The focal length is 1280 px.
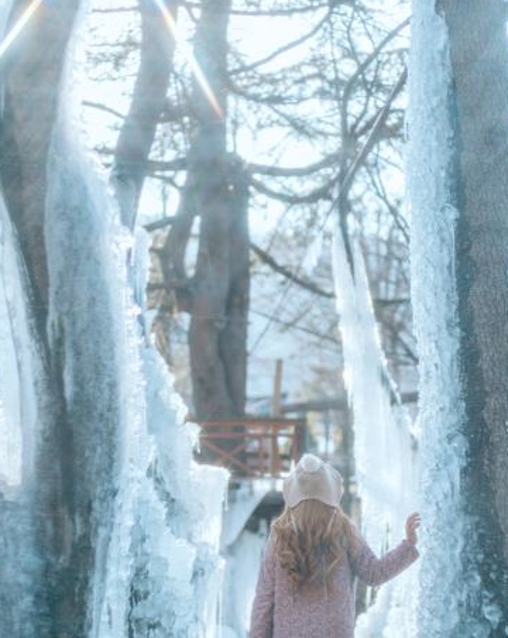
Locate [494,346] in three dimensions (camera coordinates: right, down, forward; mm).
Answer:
(954, 109, 5049)

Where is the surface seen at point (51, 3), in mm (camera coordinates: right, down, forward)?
(-678, -1058, 4362)

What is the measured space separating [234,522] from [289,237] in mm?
5574

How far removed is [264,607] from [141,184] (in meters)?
3.84

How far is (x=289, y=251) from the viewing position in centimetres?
2222

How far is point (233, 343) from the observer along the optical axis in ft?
65.7

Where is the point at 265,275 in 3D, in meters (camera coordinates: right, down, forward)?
(0.22, -0.78, 23.21)

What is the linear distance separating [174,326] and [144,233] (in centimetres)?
1449

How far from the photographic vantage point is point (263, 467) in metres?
19.6

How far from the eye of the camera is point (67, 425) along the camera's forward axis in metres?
4.16

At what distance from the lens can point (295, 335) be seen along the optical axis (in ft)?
124

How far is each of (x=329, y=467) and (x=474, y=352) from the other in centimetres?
122

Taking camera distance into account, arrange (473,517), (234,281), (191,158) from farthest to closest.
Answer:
1. (234,281)
2. (191,158)
3. (473,517)

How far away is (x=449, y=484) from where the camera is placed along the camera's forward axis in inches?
196

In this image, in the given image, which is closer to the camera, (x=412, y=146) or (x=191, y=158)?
(x=412, y=146)

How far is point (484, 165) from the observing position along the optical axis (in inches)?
206

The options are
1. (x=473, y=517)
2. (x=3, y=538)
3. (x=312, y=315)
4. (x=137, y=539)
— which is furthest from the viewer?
(x=312, y=315)

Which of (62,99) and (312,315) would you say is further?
(312,315)

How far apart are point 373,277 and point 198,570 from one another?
16537 millimetres

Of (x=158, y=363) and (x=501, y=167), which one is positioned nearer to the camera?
(x=501, y=167)

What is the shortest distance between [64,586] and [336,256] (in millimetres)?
3295

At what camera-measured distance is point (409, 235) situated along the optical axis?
17.7ft

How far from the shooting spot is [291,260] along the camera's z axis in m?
22.4
